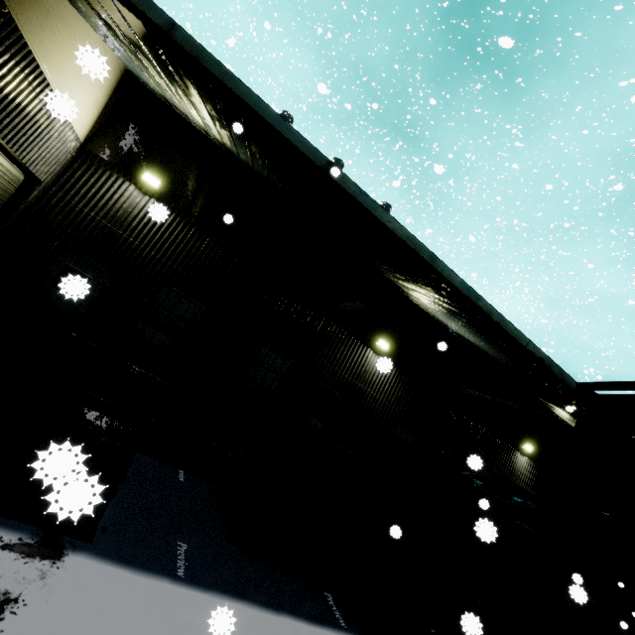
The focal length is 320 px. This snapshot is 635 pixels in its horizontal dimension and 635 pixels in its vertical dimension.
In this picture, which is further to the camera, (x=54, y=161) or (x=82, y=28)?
(x=54, y=161)

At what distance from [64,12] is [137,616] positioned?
30.6 ft

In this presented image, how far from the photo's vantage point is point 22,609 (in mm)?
2506

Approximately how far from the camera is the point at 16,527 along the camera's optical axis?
3172mm

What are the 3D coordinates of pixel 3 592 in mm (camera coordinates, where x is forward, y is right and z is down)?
(2541, -2513, 2204)

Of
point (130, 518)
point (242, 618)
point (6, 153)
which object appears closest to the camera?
point (242, 618)

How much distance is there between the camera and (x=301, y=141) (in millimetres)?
4441

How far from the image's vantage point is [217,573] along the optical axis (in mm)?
4148

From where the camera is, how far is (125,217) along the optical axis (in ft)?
29.3

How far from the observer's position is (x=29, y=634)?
93.5 inches

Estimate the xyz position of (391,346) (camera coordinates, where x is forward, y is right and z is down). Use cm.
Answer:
(1230, 286, 113)

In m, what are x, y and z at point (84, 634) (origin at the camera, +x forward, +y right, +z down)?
(2.58, -1.89, 2.58)

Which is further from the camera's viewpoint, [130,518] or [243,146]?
[243,146]

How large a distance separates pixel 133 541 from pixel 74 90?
912cm

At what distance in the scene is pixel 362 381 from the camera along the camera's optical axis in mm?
11758

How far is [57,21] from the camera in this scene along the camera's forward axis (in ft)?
19.0

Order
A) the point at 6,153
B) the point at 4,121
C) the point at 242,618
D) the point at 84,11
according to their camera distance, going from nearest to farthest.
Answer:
1. the point at 242,618
2. the point at 84,11
3. the point at 4,121
4. the point at 6,153

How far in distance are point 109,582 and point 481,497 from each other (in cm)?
711

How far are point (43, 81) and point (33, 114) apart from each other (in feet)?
2.30

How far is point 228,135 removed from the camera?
695cm

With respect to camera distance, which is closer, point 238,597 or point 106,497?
point 238,597

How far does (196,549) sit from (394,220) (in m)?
5.58

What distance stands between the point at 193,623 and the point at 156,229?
8942 mm
